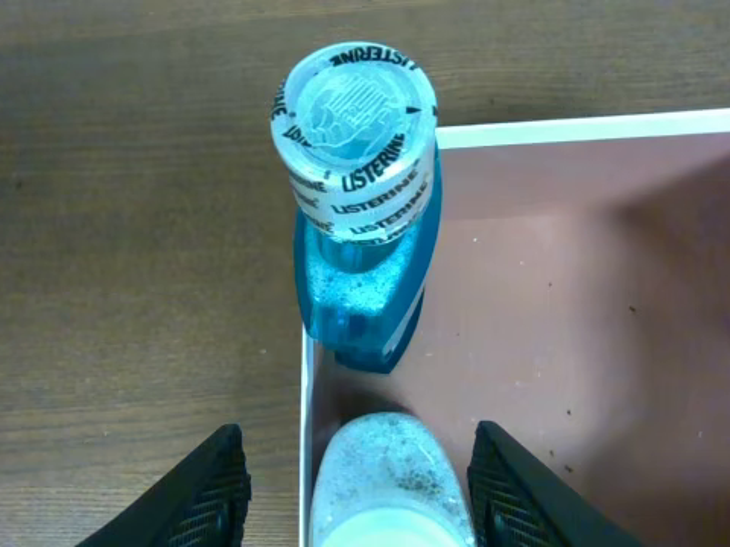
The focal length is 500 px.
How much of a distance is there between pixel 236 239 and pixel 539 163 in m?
0.17

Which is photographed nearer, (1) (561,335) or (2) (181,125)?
(1) (561,335)

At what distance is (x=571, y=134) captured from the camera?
18.6 centimetres

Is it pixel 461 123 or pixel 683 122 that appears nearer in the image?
pixel 683 122

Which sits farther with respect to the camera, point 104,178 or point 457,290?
point 104,178

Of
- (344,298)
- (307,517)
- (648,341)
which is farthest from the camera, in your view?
(648,341)

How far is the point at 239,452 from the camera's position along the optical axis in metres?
0.09

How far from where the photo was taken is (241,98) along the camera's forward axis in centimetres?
30.6

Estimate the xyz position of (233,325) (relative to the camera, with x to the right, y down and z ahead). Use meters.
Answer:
(-0.071, 0.028, 0.265)

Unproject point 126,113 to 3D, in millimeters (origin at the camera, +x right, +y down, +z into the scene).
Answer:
(-151, -102, 311)

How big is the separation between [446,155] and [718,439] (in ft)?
0.60

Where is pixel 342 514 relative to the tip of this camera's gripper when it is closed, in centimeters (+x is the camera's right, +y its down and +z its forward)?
(-0.5, 3.4, 4.3)

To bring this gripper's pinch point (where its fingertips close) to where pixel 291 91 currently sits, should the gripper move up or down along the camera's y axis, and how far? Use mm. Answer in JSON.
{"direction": "up", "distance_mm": 68}

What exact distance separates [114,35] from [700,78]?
0.37 m

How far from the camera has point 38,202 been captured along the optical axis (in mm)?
298

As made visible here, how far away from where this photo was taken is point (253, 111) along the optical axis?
30.3 cm

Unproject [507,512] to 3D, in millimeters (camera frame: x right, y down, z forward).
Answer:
(21, 36, 74)

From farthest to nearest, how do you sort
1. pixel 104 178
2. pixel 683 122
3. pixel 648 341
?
pixel 104 178
pixel 648 341
pixel 683 122

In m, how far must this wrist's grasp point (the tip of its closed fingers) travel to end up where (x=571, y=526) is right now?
0.04

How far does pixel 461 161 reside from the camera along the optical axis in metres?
0.20

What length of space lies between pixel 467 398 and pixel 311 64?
0.628 ft

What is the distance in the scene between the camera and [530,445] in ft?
0.77

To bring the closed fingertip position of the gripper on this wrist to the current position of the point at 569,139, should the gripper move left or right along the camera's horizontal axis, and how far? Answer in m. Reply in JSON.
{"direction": "right", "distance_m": 0.079}

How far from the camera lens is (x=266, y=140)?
0.30 metres

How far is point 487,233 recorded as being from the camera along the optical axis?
0.27 m

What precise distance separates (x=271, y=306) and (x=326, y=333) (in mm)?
141

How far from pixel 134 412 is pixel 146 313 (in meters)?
0.05
